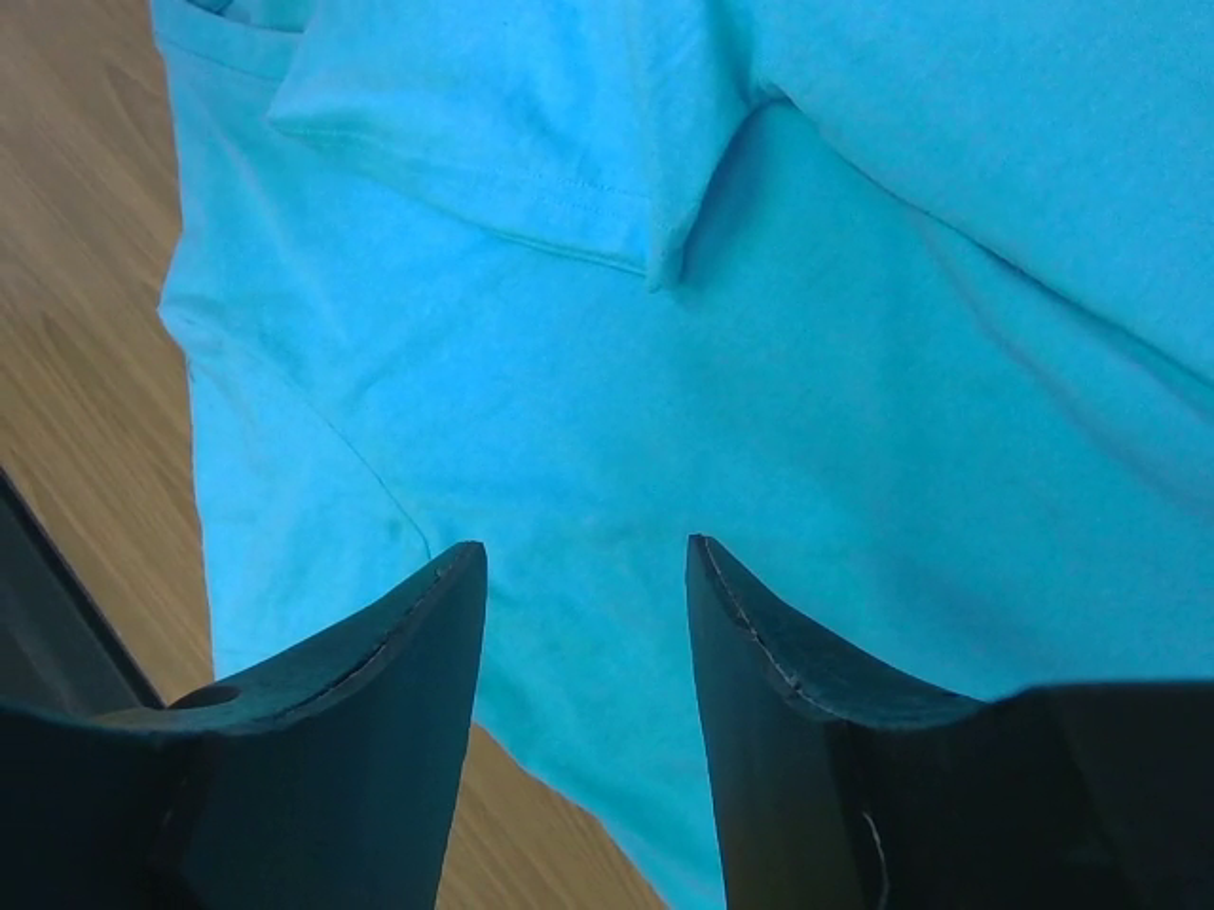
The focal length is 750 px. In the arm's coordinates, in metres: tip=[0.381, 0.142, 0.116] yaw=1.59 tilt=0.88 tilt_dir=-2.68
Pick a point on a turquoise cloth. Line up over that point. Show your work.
Turquoise cloth: at (575, 285)
Spot straight below the gripper: (724, 497)
Gap right in the image ≈ -0.047 m
Gap up in the image ≈ 0.064 m
Image right, in the arm's axes = (cos(yaw), sin(yaw)) = (cos(1.59), sin(1.59)) = (-0.019, 1.000)
Image up, in the arm's axes = (-sin(yaw), cos(yaw)) = (-1.000, -0.019)
Move = gap right × image right + gap up × image up = -0.047 × (-0.019, 1.000) + 0.064 × (-1.000, -0.019) = (-0.063, -0.048) m
Goal = tip + move = (0.381, 0.142) + (-0.063, -0.048) = (0.318, 0.094) m
Length of the move = √((-0.063)² + (-0.048)²) = 0.079 m
Lined up before the move (within 0.02 m)? 0.079 ≥ 0.02, so no
